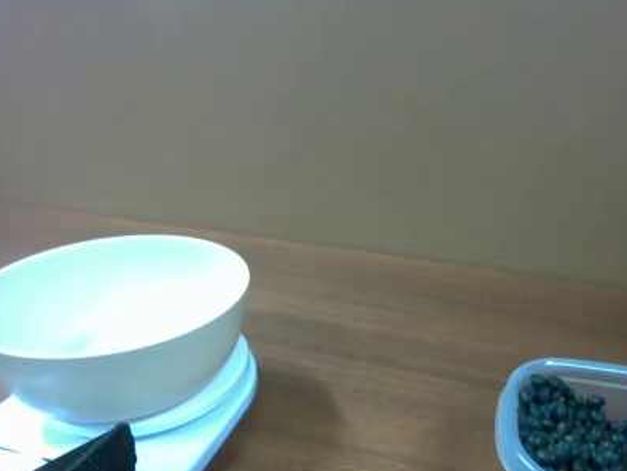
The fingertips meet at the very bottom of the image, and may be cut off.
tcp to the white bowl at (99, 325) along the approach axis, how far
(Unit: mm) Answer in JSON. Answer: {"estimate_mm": 263}
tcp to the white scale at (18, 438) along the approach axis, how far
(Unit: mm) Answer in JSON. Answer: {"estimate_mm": 168}
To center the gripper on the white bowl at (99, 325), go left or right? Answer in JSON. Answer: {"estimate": "left"}
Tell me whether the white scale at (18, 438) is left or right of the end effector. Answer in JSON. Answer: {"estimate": "left"}
